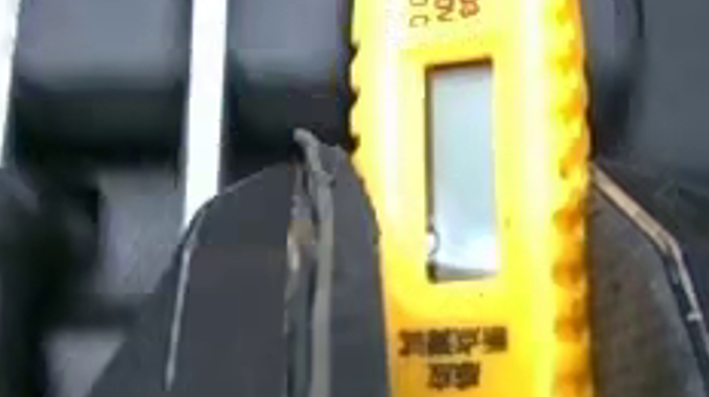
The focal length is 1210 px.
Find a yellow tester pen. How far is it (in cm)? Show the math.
Location: (469, 126)
Endpoints: (359, 156), (588, 145)
Apparent size = √((588 - 359)² + (156 - 145)²) = 229 px
Actual size ≈ 1.8 cm
Depth = focal length × actual size / apparent size = 1210 × 1.8 / 229 = 9.5 cm
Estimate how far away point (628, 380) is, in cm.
7.7
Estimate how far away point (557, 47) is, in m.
0.09
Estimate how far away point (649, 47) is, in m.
0.15
